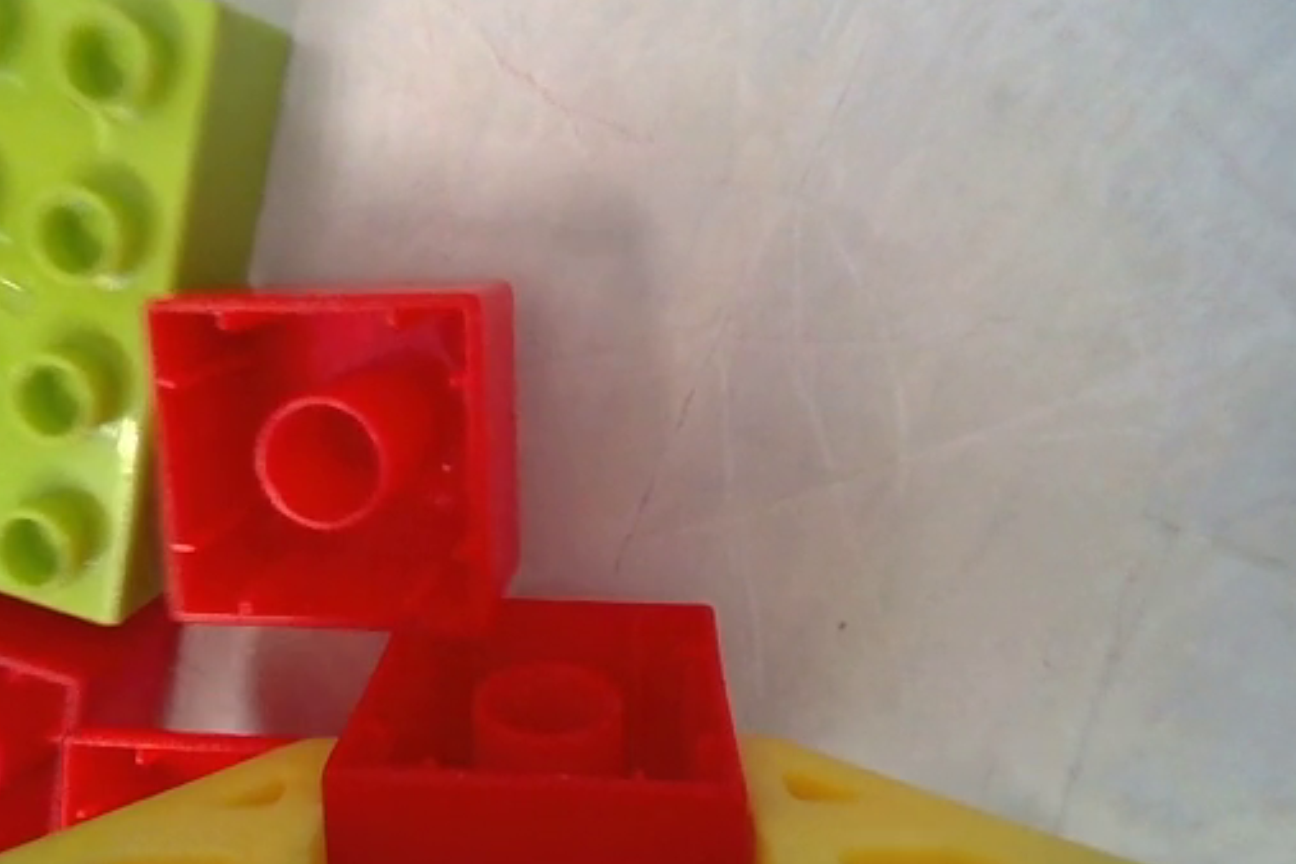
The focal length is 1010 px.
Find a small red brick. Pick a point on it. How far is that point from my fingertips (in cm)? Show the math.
Where the fingertips would meet: at (535, 793), depth ≈ 9.3 cm
Small red brick: at (538, 821), depth ≈ 7.3 cm
Forward = object depth - fingertip depth = 7.3 - 9.3 = -2.0 cm
Right of the fingertips ≈ 0.0 cm
Down from the fingertips ≈ -0.5 cm
Straight-line distance = √(forward² + right² + down²) = √((-2.0)² + 0.0² + (-0.5)²) = 2.1 cm
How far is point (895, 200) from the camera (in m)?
0.10
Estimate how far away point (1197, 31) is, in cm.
9.5
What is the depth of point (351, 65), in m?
0.11
